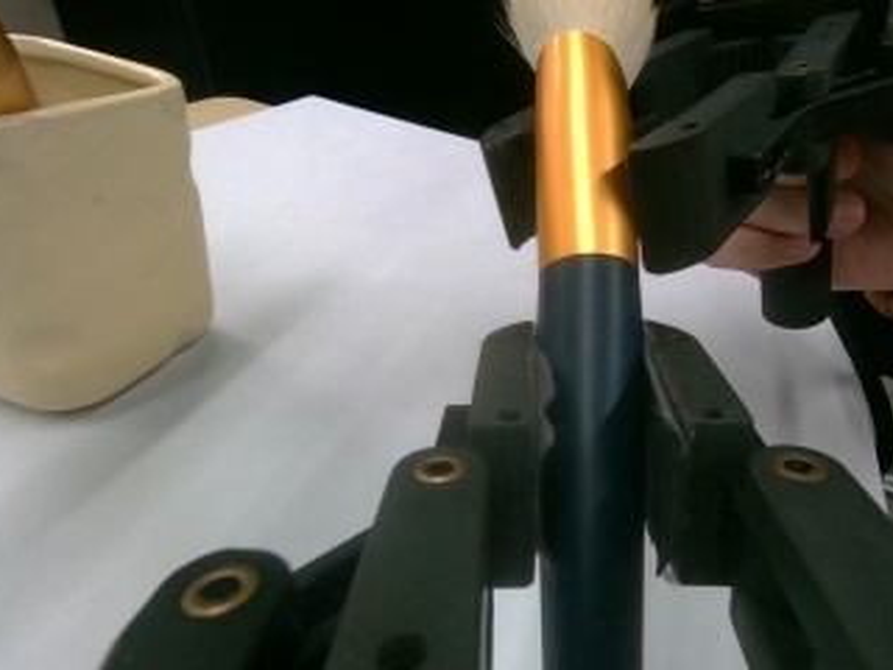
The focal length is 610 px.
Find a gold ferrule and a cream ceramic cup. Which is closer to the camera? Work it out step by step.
Gold ferrule: pixel (581, 104), depth ≈ 10.1 cm
Cream ceramic cup: pixel (73, 274), depth ≈ 19.2 cm
Comparison: 10.1 < 19.2
Closer to the camera: gold ferrule
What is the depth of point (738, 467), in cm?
6.8
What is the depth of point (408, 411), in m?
0.25
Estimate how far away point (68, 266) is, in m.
0.19
